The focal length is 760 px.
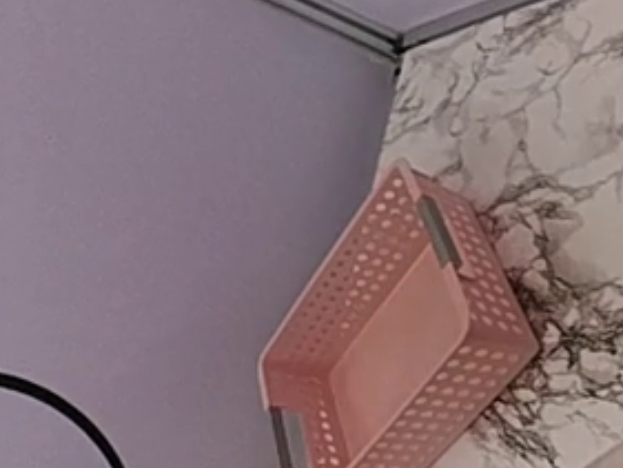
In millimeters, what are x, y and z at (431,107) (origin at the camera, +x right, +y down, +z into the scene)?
(128, -136, 806)

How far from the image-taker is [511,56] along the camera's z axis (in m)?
0.70

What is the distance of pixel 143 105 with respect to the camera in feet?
2.77

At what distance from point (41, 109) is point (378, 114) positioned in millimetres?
426

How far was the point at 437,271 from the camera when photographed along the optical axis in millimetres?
707

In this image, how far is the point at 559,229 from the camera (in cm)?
57.9

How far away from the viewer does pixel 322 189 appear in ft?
3.10

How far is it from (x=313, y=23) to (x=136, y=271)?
37.5cm

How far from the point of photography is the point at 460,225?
641mm

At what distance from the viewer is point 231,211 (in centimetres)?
88.9

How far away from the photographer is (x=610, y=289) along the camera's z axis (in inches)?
20.18

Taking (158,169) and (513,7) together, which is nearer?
(513,7)

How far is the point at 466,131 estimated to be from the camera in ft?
2.41

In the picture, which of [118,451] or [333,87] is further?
[333,87]

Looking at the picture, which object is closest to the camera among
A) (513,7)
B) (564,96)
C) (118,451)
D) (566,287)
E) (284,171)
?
(566,287)

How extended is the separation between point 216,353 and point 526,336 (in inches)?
16.62

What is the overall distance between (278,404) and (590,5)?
1.606 ft

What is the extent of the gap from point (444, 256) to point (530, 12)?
0.28 meters

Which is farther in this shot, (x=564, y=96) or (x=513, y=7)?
(x=513, y=7)

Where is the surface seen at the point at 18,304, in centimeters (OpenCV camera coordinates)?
(-31.3, 7.6, 77.7)

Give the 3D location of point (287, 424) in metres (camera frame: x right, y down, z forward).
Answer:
(-0.028, 0.191, 0.755)

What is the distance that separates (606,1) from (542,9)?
0.09m

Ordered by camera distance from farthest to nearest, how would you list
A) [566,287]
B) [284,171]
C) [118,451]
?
1. [284,171]
2. [118,451]
3. [566,287]
